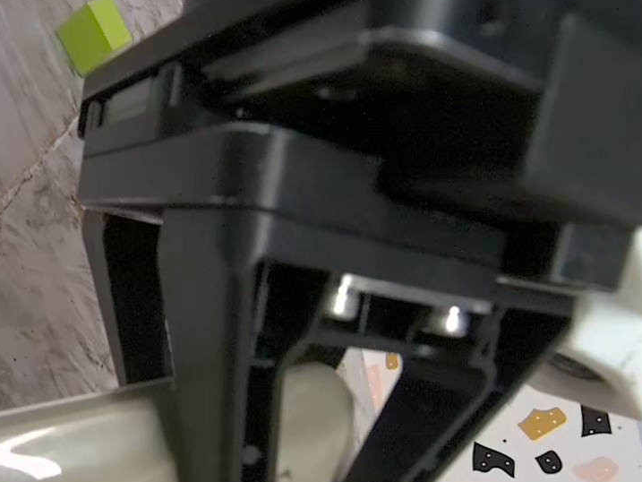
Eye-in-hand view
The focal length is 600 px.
depth of point (183, 307)
Tell me briefly. Answer: Its depth is about 84 millimeters.
Point (21, 64) is how far from the camera? Tell me briefly. Answer: 339 millimeters, roughly.
Farther one, point (284, 116) or point (16, 367)? Tell me briefly. Answer: Point (16, 367) is deeper.
Which of point (47, 331) and point (345, 206) is at the greater distance from the camera? Tell me briefly. Answer: Point (47, 331) is further.
From where this photo was taken, how far away is point (547, 332)? Tell me briefly. Answer: Approximately 110 millimeters.
